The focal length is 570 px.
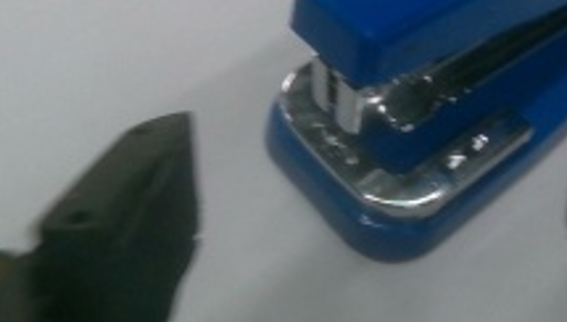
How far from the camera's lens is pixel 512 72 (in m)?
0.143

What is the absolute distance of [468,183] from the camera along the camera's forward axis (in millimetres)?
133

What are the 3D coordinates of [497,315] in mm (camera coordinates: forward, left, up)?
(127, -48, -34)

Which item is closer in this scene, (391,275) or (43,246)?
(43,246)

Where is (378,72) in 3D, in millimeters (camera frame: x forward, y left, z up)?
(104, -18, 16)

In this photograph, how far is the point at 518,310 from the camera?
0.418 ft

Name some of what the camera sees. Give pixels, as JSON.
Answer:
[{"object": "stapler", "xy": [470, 62]}]

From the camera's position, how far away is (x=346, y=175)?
13.2 centimetres

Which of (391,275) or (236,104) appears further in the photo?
(236,104)

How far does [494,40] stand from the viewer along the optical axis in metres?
0.137

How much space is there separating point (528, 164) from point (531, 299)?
35 mm

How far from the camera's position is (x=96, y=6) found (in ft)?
0.643

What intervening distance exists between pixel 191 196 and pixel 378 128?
0.053m

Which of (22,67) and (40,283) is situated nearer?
(40,283)

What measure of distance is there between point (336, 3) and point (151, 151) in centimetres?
4.3

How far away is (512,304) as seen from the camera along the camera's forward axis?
0.128 meters

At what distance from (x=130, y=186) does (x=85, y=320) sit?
0.017 meters

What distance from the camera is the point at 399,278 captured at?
0.134 m
